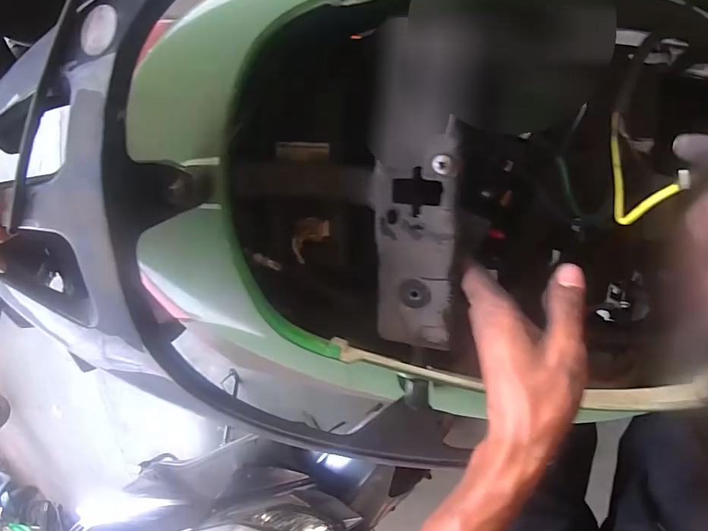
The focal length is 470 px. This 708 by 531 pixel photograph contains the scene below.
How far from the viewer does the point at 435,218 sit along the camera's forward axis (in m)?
0.28

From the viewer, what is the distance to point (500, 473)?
25.3 cm

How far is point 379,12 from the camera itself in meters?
0.27

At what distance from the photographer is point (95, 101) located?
237 millimetres

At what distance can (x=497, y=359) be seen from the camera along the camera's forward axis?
26.2cm

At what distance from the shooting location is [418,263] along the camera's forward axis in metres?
0.30

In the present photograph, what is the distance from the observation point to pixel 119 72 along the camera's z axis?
0.763ft

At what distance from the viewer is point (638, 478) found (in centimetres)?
48.1
